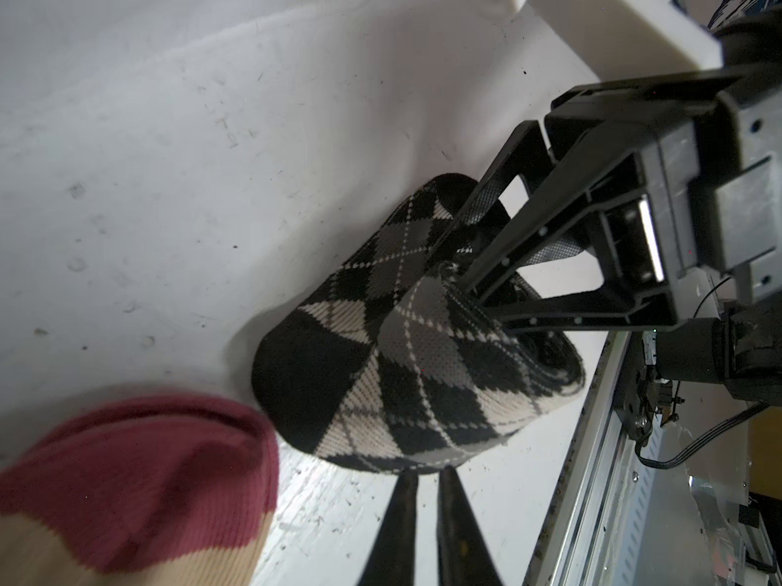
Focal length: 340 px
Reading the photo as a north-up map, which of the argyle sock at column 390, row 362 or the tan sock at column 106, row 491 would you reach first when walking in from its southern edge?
The tan sock

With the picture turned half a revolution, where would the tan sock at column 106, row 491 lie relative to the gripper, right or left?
Right

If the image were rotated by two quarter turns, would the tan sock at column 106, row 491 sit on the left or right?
Right

